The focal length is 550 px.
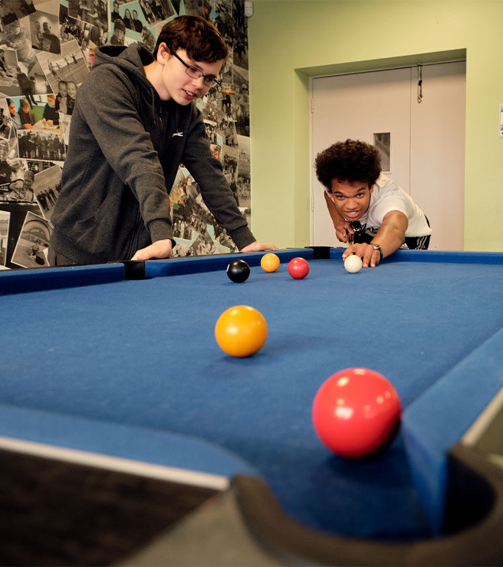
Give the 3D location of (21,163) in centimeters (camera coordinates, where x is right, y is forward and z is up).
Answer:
(-141, 336, 73)

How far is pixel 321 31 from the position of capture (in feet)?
16.7

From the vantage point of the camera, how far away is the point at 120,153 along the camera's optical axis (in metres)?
2.15

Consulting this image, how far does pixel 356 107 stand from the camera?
17.4ft

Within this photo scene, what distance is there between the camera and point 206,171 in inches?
116

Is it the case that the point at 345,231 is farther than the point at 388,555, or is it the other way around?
the point at 345,231

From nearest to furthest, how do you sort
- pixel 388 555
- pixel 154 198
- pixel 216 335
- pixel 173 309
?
pixel 388 555
pixel 216 335
pixel 173 309
pixel 154 198

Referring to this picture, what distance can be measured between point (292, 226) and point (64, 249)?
3265 mm

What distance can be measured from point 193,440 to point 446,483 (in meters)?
0.20

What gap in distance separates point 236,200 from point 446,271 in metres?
3.36

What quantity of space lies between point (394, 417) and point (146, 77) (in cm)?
226

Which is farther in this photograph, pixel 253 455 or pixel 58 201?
pixel 58 201

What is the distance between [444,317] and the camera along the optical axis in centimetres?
126

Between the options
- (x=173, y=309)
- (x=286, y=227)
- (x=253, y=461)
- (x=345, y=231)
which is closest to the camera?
(x=253, y=461)

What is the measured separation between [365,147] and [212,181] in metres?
1.02

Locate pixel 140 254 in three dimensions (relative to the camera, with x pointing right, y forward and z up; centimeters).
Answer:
(-44, 220, 12)

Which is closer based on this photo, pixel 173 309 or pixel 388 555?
pixel 388 555

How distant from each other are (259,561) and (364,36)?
5244 millimetres

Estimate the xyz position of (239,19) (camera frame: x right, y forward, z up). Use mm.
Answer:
(-114, 5352, 2563)

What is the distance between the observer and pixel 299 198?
5555 mm

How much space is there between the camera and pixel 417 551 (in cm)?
32

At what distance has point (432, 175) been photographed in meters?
5.07

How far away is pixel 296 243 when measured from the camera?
18.1 ft
